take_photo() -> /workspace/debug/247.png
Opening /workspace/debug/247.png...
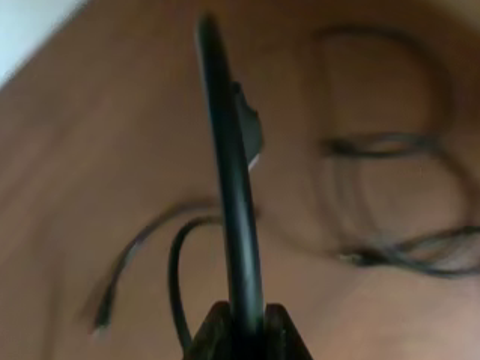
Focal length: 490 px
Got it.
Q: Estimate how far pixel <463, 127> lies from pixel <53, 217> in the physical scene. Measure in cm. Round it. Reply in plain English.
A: Roughly 41 centimeters.
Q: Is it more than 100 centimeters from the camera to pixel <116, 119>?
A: nope
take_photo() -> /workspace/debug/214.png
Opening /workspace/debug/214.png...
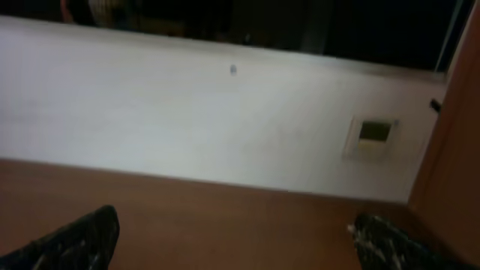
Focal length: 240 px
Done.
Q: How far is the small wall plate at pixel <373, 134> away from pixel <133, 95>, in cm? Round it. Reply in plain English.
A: My estimate is 67 centimeters.
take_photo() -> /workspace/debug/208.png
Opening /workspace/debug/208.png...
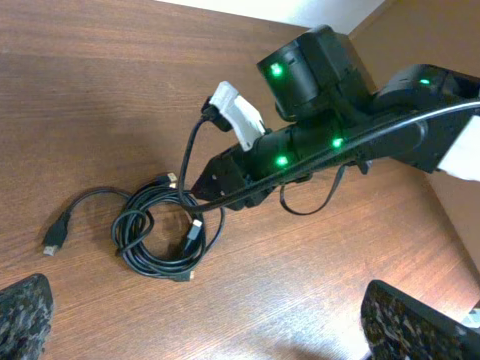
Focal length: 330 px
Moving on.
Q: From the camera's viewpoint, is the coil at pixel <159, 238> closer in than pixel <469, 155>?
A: nope
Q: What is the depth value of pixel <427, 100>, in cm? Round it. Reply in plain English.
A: Looks like 25 centimeters.
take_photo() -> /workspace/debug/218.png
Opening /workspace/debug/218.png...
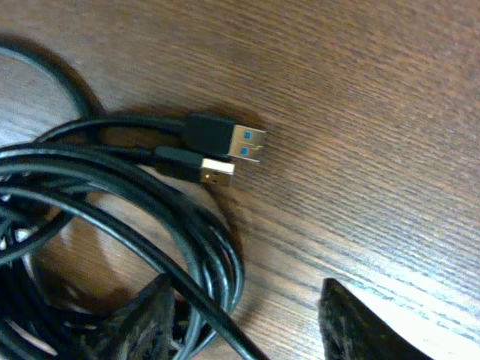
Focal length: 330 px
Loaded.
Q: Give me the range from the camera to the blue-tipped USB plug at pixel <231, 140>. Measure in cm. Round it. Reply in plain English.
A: About 13 centimeters from the camera.
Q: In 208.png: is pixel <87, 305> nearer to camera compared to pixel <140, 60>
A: yep
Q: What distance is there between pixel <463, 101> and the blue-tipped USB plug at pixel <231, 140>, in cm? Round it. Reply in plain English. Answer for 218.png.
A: Best guess: 9 centimeters.
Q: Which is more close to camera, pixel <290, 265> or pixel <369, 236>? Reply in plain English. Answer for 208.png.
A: Pixel <290, 265> is in front.
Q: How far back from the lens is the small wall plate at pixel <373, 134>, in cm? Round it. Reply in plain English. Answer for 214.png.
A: Maybe 68 centimeters.
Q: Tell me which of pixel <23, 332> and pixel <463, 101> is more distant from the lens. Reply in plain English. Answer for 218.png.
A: I'd go with pixel <23, 332>.
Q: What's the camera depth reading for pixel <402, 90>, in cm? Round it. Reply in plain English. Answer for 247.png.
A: 47 centimeters or so.
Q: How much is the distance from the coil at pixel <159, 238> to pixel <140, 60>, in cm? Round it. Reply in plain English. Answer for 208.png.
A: I get 30 centimeters.
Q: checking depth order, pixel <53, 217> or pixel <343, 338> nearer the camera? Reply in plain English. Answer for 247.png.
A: Pixel <343, 338> is closer.
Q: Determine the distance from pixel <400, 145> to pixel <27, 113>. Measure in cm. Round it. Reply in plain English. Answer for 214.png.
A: The distance is about 106 centimeters.
